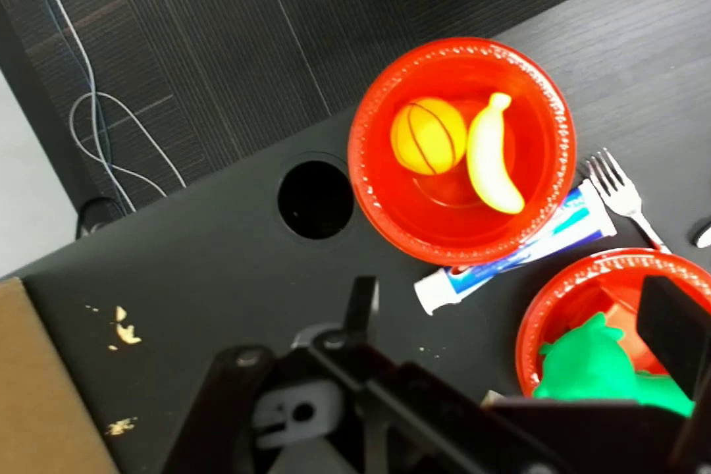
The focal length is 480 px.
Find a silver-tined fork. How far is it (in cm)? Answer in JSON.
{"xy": [619, 195], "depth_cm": 40.7}
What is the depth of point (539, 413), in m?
0.094
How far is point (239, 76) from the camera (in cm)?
114.9
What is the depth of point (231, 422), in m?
0.088
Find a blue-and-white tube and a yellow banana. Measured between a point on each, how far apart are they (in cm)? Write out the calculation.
Blue-and-white tube: at (566, 230), depth ≈ 40.4 cm
Yellow banana: at (492, 157), depth ≈ 37.3 cm
Offset in the image plane ≈ 8.7 cm
Depth offset = 40.4 - 37.3 = 3.1 cm
Distance = √(offset in the image plane² + depth offset²) = √(8.7² + 3.1²) = 9.2 cm
